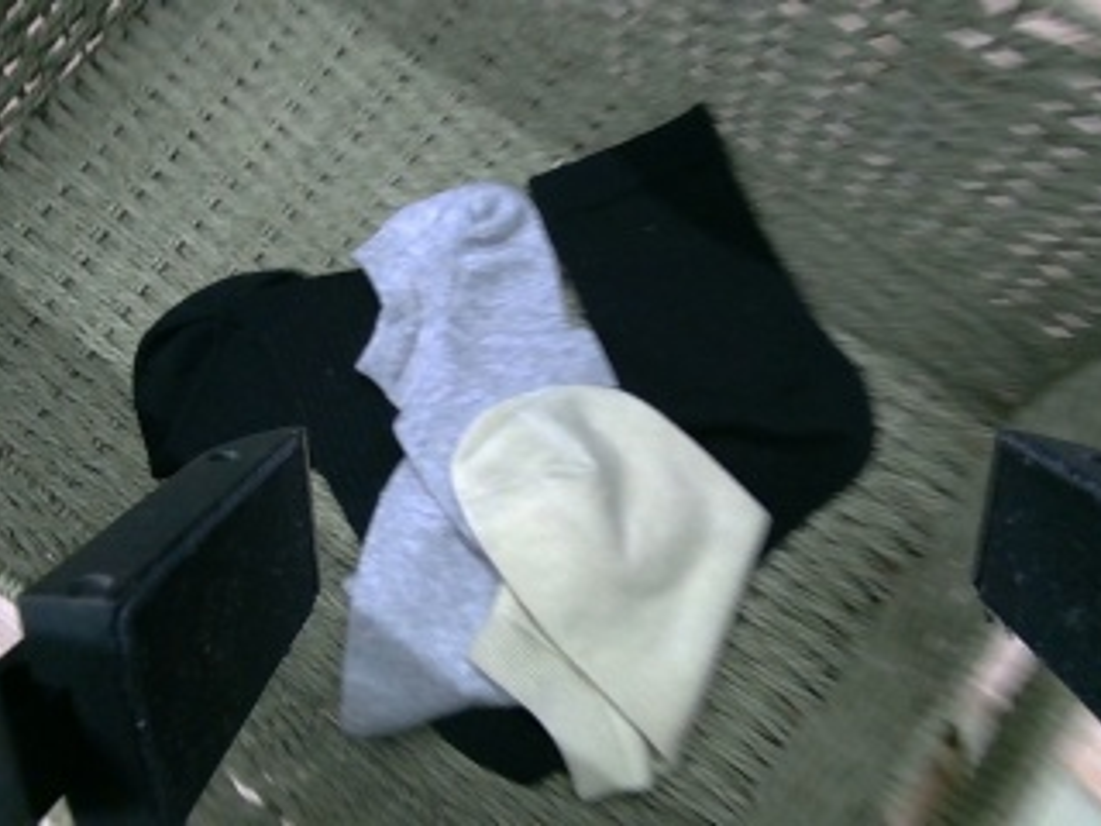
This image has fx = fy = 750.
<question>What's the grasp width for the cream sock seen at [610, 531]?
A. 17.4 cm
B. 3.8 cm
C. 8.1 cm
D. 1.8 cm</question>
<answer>C. 8.1 cm</answer>
